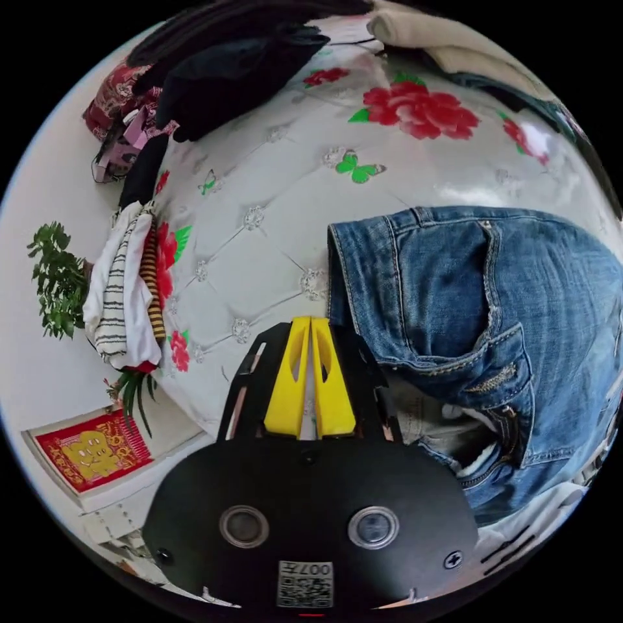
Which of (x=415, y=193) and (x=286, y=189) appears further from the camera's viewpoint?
(x=286, y=189)

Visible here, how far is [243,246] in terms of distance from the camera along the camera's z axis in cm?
20.1

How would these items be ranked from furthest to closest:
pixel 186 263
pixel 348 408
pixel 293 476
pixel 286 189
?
pixel 186 263 > pixel 286 189 > pixel 348 408 > pixel 293 476

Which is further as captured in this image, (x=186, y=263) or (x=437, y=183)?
(x=186, y=263)

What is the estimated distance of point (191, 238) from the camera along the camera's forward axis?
0.242 metres

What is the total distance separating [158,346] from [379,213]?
16.55 inches

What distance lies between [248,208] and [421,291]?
21.1 cm

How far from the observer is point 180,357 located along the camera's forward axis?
281mm

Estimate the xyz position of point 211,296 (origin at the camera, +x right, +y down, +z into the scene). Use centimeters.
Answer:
(-14.1, -2.6, 23.0)

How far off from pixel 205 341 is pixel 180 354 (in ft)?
0.314

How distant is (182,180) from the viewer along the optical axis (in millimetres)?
257

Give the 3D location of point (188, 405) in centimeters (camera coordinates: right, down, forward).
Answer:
(-24.7, 17.8, 28.4)

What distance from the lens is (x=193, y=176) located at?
24.2 centimetres

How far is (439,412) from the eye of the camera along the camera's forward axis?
0.421 ft

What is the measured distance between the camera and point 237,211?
20.1 cm

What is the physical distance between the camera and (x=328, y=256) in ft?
0.536

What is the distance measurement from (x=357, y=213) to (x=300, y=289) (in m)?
0.091

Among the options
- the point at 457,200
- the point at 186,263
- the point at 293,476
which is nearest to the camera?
the point at 293,476

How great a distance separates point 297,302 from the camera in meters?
0.180

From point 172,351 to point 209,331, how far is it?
5.76 inches

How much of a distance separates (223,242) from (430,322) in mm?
248

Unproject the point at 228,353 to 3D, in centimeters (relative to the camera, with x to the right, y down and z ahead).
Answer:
(-11.3, 5.0, 22.6)
